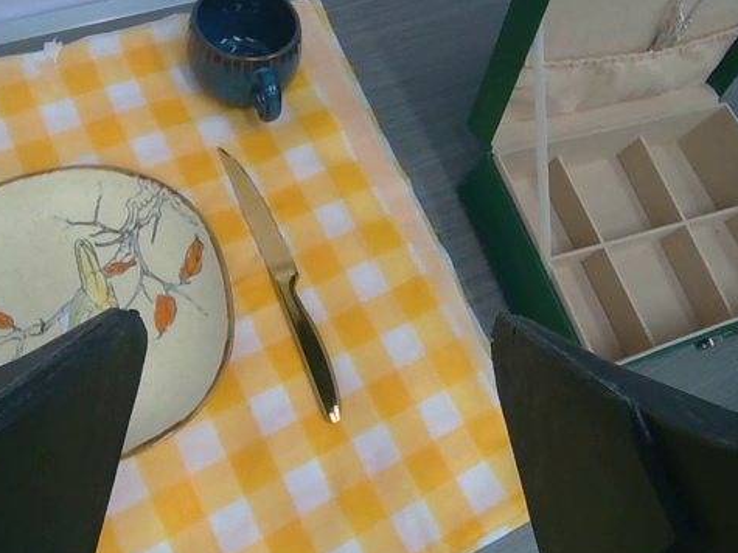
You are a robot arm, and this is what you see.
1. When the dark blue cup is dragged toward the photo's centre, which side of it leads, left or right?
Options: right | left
right
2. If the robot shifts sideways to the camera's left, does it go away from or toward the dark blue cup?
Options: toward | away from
toward
